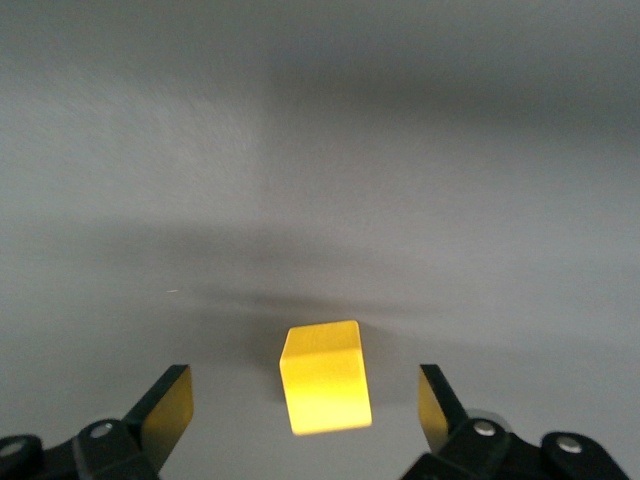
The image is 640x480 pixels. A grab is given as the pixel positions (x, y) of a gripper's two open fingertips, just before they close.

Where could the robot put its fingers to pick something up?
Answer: [[274, 375], [379, 362]]

